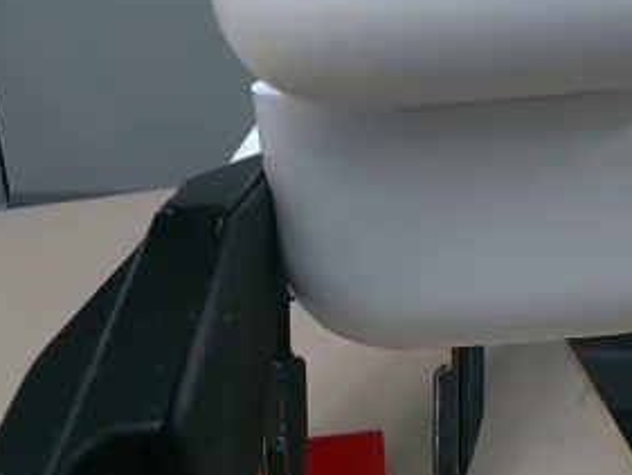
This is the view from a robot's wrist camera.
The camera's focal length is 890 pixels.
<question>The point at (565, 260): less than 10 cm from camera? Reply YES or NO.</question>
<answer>YES</answer>
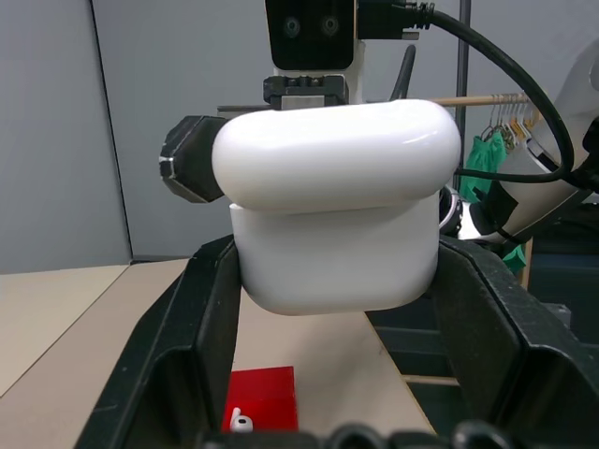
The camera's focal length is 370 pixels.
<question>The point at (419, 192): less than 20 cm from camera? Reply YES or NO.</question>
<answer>YES</answer>
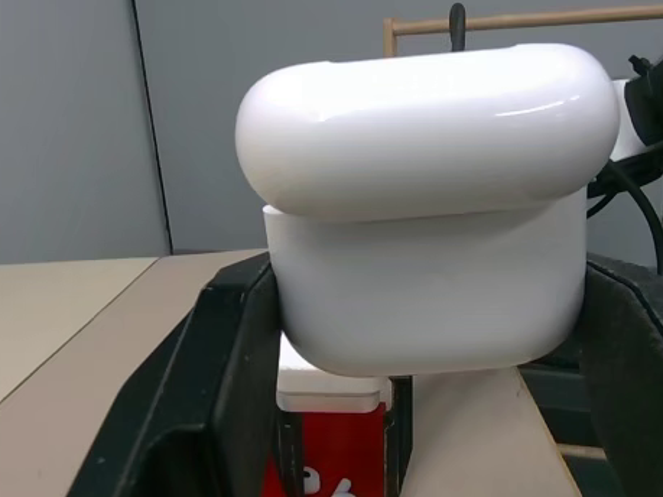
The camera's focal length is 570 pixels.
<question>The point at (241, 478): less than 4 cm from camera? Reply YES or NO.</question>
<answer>NO</answer>
